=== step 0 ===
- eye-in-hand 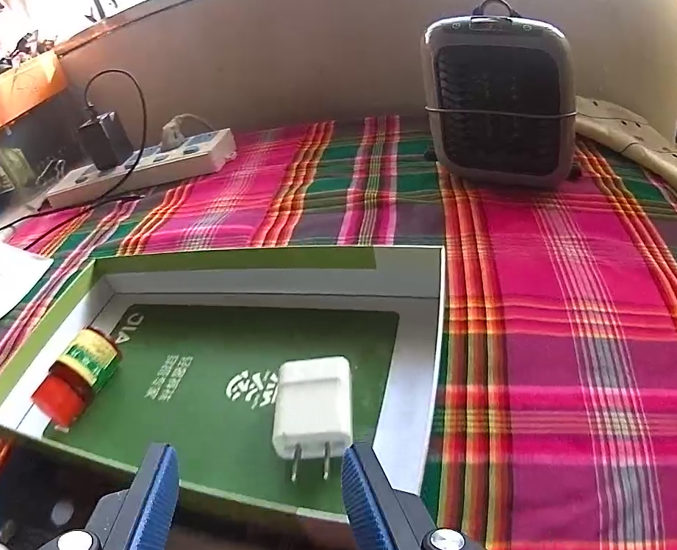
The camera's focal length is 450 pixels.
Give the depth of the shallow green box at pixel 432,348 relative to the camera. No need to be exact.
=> 22 cm
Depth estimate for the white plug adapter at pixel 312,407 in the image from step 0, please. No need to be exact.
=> 18 cm
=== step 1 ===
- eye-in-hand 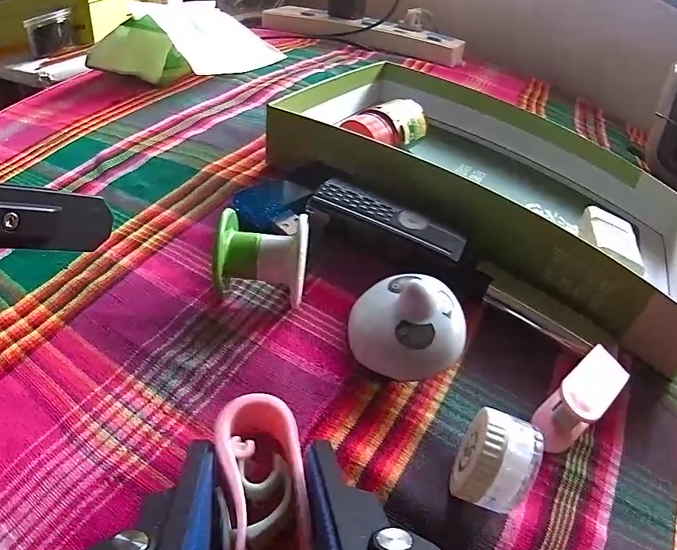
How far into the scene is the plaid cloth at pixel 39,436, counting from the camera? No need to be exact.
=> 11 cm
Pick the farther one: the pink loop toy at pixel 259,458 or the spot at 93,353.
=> the spot at 93,353
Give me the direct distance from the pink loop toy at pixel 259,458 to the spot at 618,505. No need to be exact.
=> 13 cm
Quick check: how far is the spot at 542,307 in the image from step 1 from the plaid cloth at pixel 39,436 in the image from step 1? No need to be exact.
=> 19 cm
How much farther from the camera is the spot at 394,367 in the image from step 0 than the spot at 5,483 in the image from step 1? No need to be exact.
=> 12 cm
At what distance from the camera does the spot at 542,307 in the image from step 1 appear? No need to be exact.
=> 18 cm
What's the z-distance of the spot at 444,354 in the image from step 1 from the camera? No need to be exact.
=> 14 cm
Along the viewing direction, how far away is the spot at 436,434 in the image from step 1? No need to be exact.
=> 14 cm
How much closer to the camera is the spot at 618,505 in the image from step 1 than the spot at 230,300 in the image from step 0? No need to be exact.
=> 16 cm
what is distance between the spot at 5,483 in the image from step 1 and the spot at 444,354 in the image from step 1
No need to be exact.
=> 14 cm
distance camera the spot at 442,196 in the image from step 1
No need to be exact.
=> 20 cm
